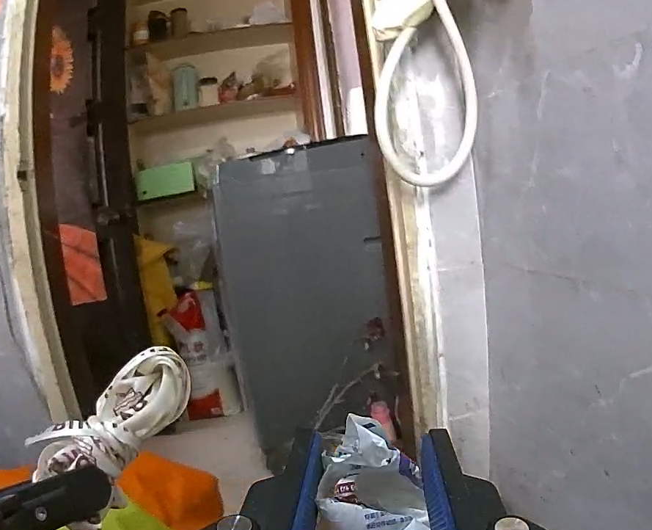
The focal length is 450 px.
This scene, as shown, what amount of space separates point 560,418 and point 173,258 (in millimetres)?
1494

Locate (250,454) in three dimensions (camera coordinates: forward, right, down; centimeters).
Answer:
(131.1, -24.6, 58.2)

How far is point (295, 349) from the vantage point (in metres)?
1.144

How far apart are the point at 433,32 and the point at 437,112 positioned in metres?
0.164

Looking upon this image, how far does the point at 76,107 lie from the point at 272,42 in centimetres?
99.9

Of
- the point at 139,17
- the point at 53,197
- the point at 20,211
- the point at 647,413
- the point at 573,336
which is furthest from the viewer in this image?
the point at 139,17

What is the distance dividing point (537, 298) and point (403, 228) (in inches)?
10.67

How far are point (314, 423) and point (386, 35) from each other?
90.5 cm

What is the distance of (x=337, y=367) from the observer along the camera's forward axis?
3.809 feet

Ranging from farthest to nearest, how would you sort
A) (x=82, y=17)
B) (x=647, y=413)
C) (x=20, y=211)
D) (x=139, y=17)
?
(x=139, y=17) > (x=82, y=17) > (x=20, y=211) > (x=647, y=413)

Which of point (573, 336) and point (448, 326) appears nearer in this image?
point (573, 336)

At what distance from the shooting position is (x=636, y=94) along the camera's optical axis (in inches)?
15.03

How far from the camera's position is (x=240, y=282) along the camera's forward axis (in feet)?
3.655

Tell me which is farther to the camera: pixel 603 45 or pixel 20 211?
pixel 20 211

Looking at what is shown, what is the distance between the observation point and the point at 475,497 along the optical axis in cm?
7.9

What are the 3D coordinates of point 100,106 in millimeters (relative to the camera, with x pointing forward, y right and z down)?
(1420, -818, -591)

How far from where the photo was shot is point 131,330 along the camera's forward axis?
1.483 m

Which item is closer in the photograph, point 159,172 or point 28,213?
point 28,213

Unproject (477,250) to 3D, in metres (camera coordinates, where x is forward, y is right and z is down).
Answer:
(0.798, 0.277, -0.030)

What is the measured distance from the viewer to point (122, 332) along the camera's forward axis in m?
1.475

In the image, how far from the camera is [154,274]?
1.602m

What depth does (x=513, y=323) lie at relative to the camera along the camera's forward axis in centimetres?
71.6

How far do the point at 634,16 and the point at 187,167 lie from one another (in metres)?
1.713
